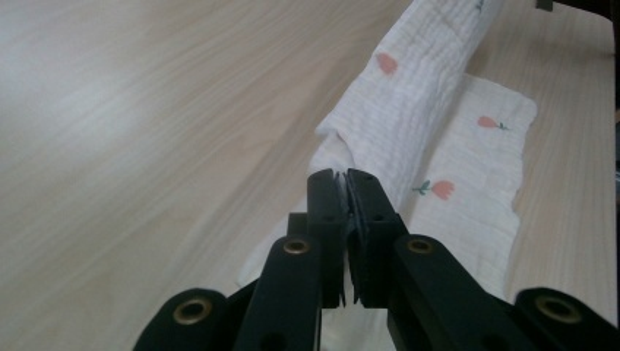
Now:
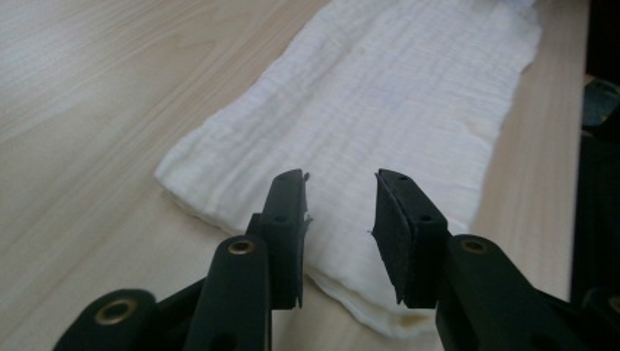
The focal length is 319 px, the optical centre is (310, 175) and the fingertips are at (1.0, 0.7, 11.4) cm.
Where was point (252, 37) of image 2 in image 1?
[304, 134]
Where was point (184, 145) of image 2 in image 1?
[258, 251]
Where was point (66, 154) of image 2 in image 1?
[161, 256]
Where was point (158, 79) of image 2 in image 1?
[229, 181]
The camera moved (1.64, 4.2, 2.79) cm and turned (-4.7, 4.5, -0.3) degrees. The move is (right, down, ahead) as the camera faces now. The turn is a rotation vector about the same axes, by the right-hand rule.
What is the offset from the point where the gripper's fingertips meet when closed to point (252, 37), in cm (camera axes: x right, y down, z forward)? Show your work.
In image 1: (304, 134)
Lens distortion: small
Corrected for the turn = (304, 134) rotated by (4.7, -4.5, 0.3) degrees = (279, 107)
Shift in y = 107 - 37 = 70 px
Pixels from centre = 107 - 175 = -68 px
Depth = (focal length × move down - pixels from centre × move ahead) / shift = (319 × 4.2 - (-68) × 2.79) / 70 = (1339.8 - (-189.72)) / 70 = 1529.52 / 70 = 21.9 cm
Right of the camera = (x - centre x) × depth / focal length = (252 - 310) × 21.9 / 319 = -4.0 cm
Down from the camera = (y - centre y) × depth / focal length = (37 - 175) × 21.9 / 319 = -9.5 cm
Offset = (right, down, depth) - fingertips = (-4.0, -9.5, 21.9) - (1.0, 0.7, 11.4) = (-5.0, -10.2, 10.5) cm
Between the fingers? no
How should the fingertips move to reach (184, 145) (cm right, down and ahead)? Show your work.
In image 1: (258, 251)
Lens distortion: small
Corrected for the turn = (258, 251) rotated by (4.7, -4.5, 0.3) degrees = (233, 224)
Shift in y = 224 - 145 = 79 px
Pixels from centre = 224 - 175 = 49 px
Depth = (focal length × move down - pixels from centre × move ahead) / shift = (319 × 4.2 - 49 × 2.79) / 79 = (1339.8 - 136.71) / 79 = 1203.09 / 79 = 15.2 cm
Right of the camera = (x - centre x) × depth / focal length = (184 - 310) × 15.2 / 319 = -6.0 cm
Down from the camera = (y - centre y) × depth / focal length = (145 - 175) × 15.2 / 319 = -1.4 cm
Offset = (right, down, depth) - fingertips = (-6.0, -1.4, 15.2) - (1.0, 0.7, 11.4) = (-7.0, -2.1, 3.8) cm
Between the fingers? no
